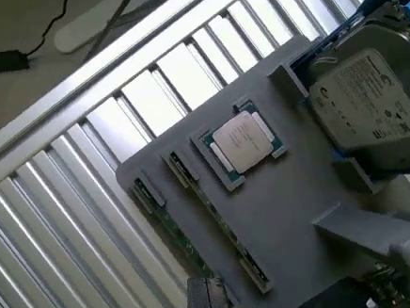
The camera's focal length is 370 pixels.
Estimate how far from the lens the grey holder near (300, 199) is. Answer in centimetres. 33.4 centimetres
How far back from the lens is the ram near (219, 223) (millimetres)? 317 millimetres
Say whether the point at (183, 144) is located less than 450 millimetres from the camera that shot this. yep
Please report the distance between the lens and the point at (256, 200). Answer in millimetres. 331 millimetres
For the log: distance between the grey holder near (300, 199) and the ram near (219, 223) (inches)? 3.0 inches
